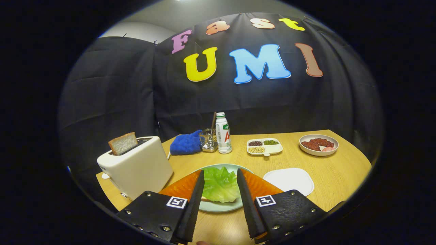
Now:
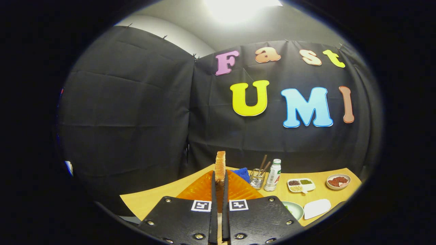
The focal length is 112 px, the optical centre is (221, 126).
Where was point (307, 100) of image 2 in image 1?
[256, 56]
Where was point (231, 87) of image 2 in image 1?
[184, 60]
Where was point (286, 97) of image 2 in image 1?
[235, 56]
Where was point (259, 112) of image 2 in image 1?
[210, 74]
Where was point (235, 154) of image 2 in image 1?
[194, 120]
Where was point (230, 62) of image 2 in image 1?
[184, 40]
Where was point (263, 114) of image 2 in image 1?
[214, 76]
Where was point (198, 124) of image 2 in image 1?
[161, 100]
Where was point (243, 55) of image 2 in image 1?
[196, 32]
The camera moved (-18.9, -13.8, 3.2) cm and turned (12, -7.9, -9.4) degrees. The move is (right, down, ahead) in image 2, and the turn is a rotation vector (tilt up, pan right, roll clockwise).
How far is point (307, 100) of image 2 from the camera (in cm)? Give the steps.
Same point in image 1: (256, 56)
Lens distortion: too large to triangulate
Depth by eye ~ 55.2 cm
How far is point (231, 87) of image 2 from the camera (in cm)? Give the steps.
Same point in image 1: (184, 60)
Lens distortion: too large to triangulate
Depth by eye ~ 88.4 cm
